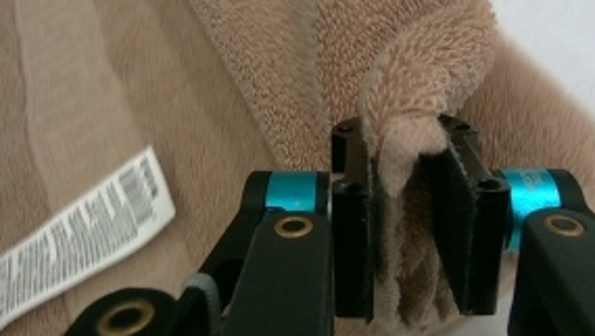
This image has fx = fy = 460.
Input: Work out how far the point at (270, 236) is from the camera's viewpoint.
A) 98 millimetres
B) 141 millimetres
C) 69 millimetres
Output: C
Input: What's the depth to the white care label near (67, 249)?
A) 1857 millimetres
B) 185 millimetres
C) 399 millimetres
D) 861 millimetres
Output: B
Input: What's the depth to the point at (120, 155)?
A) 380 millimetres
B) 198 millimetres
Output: B
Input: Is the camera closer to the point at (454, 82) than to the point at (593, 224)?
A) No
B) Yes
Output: A
